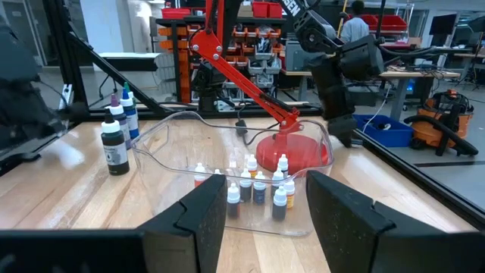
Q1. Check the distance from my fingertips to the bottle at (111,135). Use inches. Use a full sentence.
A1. Measured from the fingertips, the bottle at (111,135) is 15.3 in away.

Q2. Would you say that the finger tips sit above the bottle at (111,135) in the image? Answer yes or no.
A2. No.

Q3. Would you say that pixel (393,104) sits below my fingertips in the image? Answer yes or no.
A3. No.

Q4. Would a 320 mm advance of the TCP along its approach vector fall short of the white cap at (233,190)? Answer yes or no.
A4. no

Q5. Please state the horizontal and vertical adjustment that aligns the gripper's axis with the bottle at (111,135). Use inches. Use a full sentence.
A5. To line the gripper up with the bottle at (111,135) in its own frame, it should move 9.3 in left and 3.4 in down.

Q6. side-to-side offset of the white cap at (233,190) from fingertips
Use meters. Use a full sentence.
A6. Measured left/right from the fingertips, the white cap at (233,190) sits 0.023 m left.

